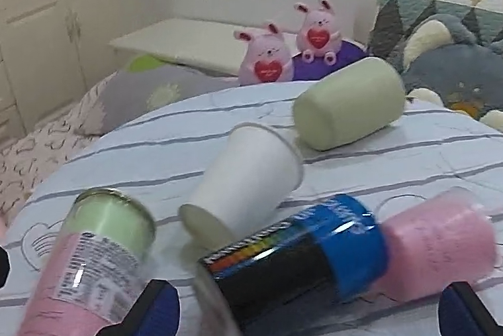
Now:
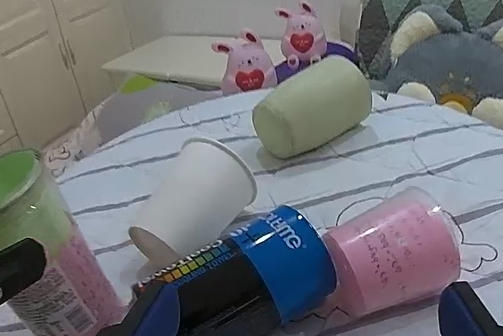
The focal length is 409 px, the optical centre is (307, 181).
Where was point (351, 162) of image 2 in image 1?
[385, 159]
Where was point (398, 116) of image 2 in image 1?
[426, 121]
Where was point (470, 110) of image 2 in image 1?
[477, 120]
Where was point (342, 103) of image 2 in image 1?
[380, 102]
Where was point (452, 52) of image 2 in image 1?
[463, 63]
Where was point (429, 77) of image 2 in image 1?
[440, 85]
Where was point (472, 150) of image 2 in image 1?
[494, 159]
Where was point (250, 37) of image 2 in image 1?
[272, 28]
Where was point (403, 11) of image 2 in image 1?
[419, 18]
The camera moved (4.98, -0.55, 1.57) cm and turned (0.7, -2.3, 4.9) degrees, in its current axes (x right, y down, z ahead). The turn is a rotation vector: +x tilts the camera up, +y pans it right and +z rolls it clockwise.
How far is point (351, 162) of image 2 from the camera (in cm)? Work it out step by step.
In image 1: (385, 159)
Lens distortion: small
Corrected for the turn = (385, 159) rotated by (-0.7, 2.3, -4.9) degrees = (400, 157)
Parallax in x = 400 - 351 = 49 px
Pixels from centre = 400 - 307 = 93 px
Depth = (focal length · move right - pixels from centre · move ahead) / parallax = (409 · 4.98 - 93 · 1.57) / 49 = (2036.82 - 146.01) / 49 = 1890.81 / 49 = 38.6 cm
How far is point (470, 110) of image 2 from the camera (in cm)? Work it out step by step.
In image 1: (477, 120)
Lens distortion: too large to triangulate
Estimated depth ≈ 82.1 cm
